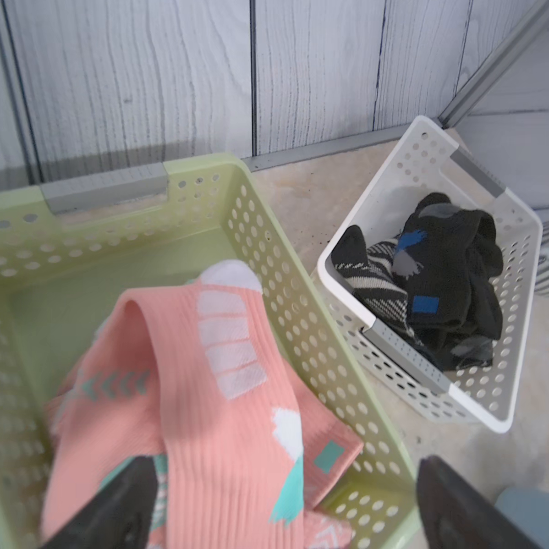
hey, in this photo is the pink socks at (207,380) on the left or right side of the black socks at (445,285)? left
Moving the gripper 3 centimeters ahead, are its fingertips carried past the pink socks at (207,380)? No.
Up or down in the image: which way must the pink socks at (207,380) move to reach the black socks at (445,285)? up
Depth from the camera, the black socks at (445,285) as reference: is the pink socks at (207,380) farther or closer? closer
